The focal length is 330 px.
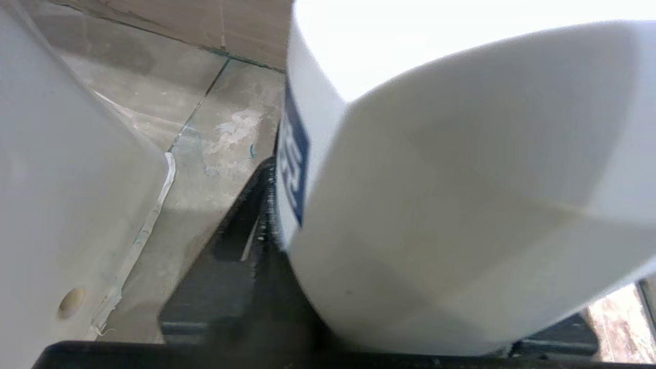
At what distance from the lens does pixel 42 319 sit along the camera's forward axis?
18.5 centimetres

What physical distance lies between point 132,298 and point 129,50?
28.7cm

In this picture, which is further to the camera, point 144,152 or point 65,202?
point 144,152

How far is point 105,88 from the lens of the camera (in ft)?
1.124

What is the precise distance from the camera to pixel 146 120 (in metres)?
0.332

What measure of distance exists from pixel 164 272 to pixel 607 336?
1.075ft

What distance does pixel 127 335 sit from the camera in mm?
226

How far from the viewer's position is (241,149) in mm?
335

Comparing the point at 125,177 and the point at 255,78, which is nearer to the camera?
the point at 125,177

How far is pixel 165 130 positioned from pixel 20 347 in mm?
211

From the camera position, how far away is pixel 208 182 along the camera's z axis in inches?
12.18

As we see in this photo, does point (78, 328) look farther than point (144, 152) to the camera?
No

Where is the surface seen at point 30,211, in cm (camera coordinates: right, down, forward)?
(-15.7, 1.3, 17.1)

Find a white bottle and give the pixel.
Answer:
[460,179]

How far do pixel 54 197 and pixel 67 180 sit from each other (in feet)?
0.041

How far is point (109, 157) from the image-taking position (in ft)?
0.741

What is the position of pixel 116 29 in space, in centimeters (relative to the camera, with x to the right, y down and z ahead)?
(-25.4, -18.6, 38.9)

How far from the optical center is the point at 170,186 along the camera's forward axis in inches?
11.80
